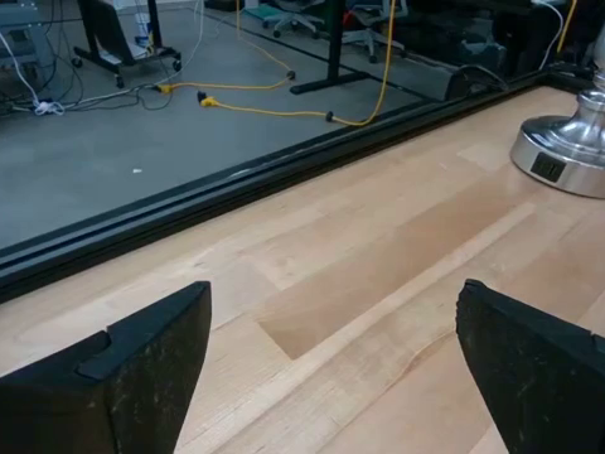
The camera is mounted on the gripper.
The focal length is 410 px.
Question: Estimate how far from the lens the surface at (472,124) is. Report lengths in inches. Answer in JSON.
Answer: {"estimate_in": 20.8}

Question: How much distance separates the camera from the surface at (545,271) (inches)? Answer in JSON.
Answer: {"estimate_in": 12.5}

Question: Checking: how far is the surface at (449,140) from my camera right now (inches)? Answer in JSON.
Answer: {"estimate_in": 19.2}

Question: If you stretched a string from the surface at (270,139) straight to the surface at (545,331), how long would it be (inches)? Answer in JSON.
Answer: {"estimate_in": 87.4}

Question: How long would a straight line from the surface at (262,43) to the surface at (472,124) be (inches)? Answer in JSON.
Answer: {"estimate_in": 134.8}

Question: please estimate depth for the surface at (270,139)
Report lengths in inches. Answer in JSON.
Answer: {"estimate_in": 87.7}

